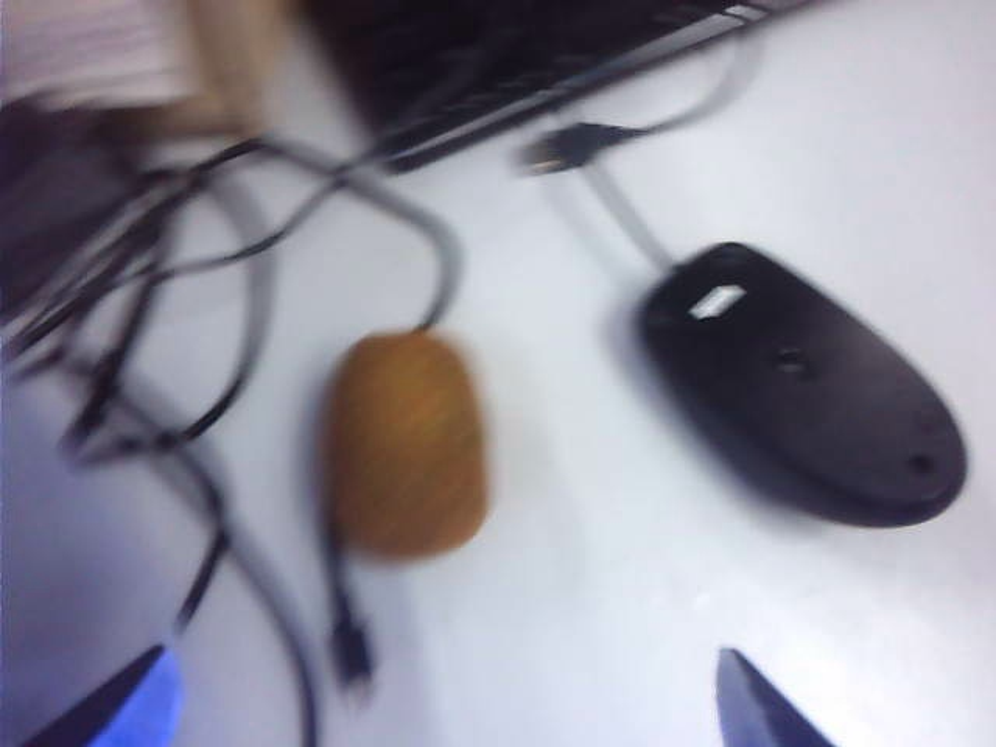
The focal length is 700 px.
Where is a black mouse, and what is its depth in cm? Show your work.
Location: (806, 400)
Edge pixels: (668, 276), (934, 515)
Apparent size = √((934 - 668)² + (515 - 276)²) = 358 px
Physical size ≈ 10.8 cm
Depth = focal length × physical size / apparent size = 700 × 10.8 / 358 = 21.1 cm
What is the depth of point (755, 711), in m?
0.09
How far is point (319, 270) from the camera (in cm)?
27.0
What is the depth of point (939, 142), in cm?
29.2
